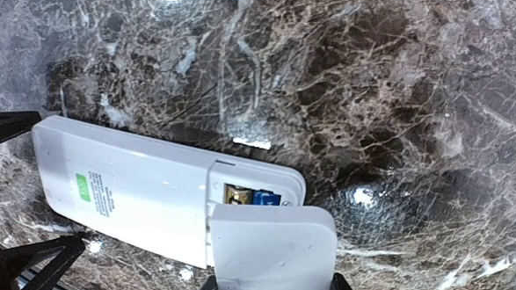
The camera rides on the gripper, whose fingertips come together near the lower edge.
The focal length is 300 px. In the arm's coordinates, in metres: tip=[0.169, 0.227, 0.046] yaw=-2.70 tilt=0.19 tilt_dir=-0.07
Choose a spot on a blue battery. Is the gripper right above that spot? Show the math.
Blue battery: at (265, 198)
Spot straight below the gripper: (274, 287)
Gap right in the picture ≈ -0.006 m
Gap up in the picture ≈ 0.022 m
Picture right, in the arm's axes = (cos(yaw), sin(yaw)) = (cos(-2.70), sin(-2.70)) = (-0.904, -0.427)
Picture up, in the arm's axes = (-sin(yaw), cos(yaw)) = (0.427, -0.904)
Move = gap right × picture right + gap up × picture up = -0.006 × (-0.904, -0.427) + 0.022 × (0.427, -0.904) = (0.015, -0.017) m
Target = tip + move = (0.169, 0.227) + (0.015, -0.017) = (0.184, 0.210) m
Distance to move = √(0.015² + (-0.017)²) = 0.023 m
Lined up (within 0.02 m)? 0.023 ≥ 0.02, so no
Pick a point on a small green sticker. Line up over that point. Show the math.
Small green sticker: at (83, 183)
Spot straight below the gripper: (274, 287)
Gap right in the picture ≈ -0.094 m
Gap up in the picture ≈ 0.018 m
Picture right, in the arm's axes = (cos(yaw), sin(yaw)) = (cos(-2.70), sin(-2.70)) = (-0.904, -0.427)
Picture up, in the arm's axes = (-sin(yaw), cos(yaw)) = (0.427, -0.904)
Move = gap right × picture right + gap up × picture up = -0.094 × (-0.904, -0.427) + 0.018 × (0.427, -0.904) = (0.093, 0.024) m
Target = tip + move = (0.169, 0.227) + (0.093, 0.024) = (0.262, 0.251) m
Distance to move = √(0.093² + 0.024²) = 0.096 m
Lined up before moving (within 0.02 m)? 0.096 ≥ 0.02, so no
